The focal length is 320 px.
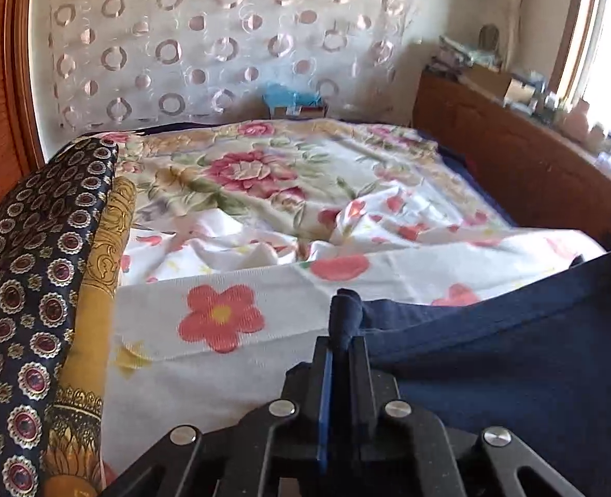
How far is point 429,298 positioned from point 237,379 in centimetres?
13.9

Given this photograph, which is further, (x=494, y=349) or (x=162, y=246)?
(x=162, y=246)

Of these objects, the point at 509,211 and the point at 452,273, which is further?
the point at 509,211

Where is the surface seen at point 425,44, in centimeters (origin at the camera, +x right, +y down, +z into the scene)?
(68.8, -127.4, 157.5)

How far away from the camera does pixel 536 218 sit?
1.143 meters

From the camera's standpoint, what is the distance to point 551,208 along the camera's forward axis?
1057 mm

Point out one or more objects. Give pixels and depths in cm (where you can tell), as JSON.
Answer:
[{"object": "flowered sheet", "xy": [225, 367], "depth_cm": 15.7}, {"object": "folded patterned quilt", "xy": [13, 315]}, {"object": "dark blue garment", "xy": [531, 377]}]

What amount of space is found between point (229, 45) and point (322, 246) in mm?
1408

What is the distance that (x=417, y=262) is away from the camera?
0.234m

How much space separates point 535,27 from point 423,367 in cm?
206.6

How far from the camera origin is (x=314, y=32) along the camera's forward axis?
144.4 centimetres

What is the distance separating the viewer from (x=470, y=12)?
4.725 feet

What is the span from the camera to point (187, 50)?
4.372 feet

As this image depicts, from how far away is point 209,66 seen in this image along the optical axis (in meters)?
1.427

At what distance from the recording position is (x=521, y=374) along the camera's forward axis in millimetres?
127

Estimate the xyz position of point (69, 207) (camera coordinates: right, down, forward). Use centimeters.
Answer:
(-12.8, -2.4, 13.7)

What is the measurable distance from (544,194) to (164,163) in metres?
1.450

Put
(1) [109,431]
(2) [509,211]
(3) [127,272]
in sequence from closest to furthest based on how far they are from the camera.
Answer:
(1) [109,431]
(3) [127,272]
(2) [509,211]
